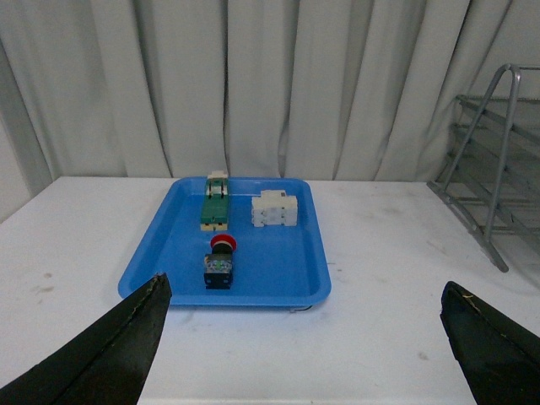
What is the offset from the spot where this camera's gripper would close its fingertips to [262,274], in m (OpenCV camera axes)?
(-0.019, 0.074, 0.377)

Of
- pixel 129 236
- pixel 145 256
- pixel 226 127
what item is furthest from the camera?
pixel 226 127

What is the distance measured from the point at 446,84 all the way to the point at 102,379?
70.7 cm

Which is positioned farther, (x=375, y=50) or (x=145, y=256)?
(x=375, y=50)

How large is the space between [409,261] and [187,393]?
358 mm

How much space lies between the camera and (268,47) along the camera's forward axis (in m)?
0.583

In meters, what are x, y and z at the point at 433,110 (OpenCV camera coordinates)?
(0.312, -0.184, 0.638)

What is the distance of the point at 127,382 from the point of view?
0.078 m

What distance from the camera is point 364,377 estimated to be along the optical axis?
13.75 inches

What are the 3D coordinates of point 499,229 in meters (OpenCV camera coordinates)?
(0.392, 0.037, 0.570)

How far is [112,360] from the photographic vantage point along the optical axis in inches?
2.81

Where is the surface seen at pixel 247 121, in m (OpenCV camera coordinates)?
(-0.043, -0.166, 0.654)

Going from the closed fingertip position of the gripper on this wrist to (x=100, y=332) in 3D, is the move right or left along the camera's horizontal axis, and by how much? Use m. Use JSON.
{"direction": "left", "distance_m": 0.046}

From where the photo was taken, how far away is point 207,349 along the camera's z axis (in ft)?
1.232

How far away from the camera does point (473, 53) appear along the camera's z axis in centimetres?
58.5

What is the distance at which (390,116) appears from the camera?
658 mm

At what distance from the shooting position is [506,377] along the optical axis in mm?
75

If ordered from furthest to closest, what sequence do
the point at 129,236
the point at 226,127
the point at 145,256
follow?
the point at 226,127 → the point at 129,236 → the point at 145,256

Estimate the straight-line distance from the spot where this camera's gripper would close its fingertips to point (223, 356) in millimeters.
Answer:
308

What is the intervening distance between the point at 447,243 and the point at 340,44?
38.1cm

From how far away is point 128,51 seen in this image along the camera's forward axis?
0.585 metres

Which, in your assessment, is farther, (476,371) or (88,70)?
(88,70)

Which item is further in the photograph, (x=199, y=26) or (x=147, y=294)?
(x=199, y=26)

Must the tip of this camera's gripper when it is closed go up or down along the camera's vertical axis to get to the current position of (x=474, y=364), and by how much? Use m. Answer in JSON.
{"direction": "down", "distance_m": 0.019}

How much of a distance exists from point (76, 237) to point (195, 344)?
1.005 feet

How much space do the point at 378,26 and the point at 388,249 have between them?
1.220 ft
